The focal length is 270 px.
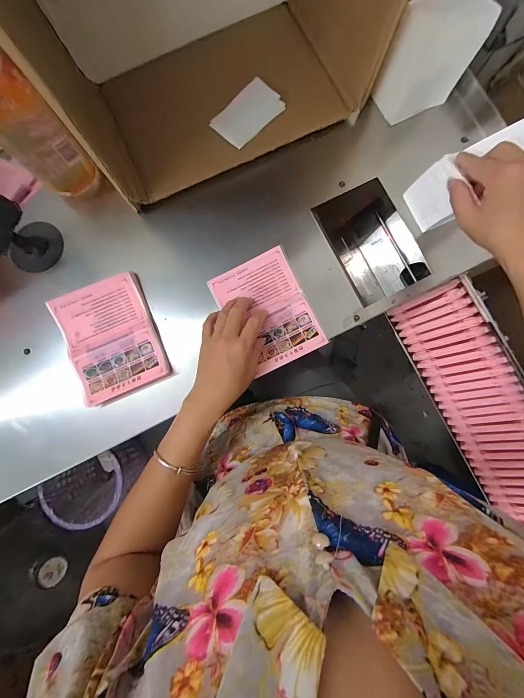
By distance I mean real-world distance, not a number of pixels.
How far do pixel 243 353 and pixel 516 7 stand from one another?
0.882 meters

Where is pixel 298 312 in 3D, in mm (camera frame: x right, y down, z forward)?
(54, -54, 399)

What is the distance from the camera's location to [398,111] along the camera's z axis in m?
0.418

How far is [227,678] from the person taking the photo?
5.46 inches

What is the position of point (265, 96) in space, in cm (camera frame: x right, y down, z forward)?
(0.6, -38.8, 41.2)

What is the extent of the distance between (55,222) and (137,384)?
293 millimetres

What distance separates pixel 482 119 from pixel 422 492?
1.876 feet

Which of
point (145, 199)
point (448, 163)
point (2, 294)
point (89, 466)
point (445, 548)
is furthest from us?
point (89, 466)

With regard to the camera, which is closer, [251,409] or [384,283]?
[251,409]

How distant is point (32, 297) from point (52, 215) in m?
0.206

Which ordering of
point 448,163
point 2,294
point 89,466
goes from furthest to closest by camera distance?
1. point 89,466
2. point 2,294
3. point 448,163

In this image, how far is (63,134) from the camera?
342 millimetres

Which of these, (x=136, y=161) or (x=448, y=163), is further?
(x=136, y=161)

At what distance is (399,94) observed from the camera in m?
0.403

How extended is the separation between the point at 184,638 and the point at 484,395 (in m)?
0.515

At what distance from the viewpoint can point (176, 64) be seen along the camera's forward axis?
43.1cm

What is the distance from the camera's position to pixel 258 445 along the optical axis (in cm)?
38.3

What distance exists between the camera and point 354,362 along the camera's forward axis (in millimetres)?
1039

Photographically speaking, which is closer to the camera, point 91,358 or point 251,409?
point 91,358

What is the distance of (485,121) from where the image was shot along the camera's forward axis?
42.9cm

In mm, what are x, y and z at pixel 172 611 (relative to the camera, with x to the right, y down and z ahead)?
(-60, 176, 180)

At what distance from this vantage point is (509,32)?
0.573 metres

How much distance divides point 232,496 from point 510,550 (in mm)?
206
